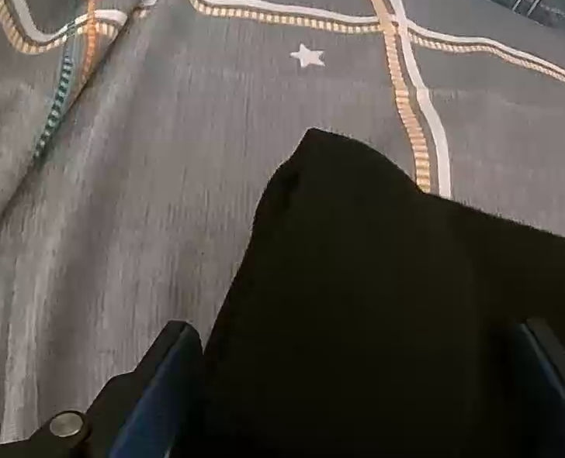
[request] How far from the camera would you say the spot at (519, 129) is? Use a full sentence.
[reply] The scene depth at the spot at (519, 129) is 22.0 centimetres.
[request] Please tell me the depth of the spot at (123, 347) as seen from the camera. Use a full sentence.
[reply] The photo places the spot at (123, 347) at a depth of 13.0 centimetres.
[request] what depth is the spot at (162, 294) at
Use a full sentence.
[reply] From the look of it, the spot at (162, 294) is 14.1 centimetres from the camera.
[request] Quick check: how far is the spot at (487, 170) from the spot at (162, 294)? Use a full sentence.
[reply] Between the spot at (487, 170) and the spot at (162, 294), the distance is 14.9 centimetres.
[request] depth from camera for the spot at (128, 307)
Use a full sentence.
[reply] Measured from the camera, the spot at (128, 307) is 13.6 centimetres away.
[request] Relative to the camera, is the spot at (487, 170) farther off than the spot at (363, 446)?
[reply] Yes
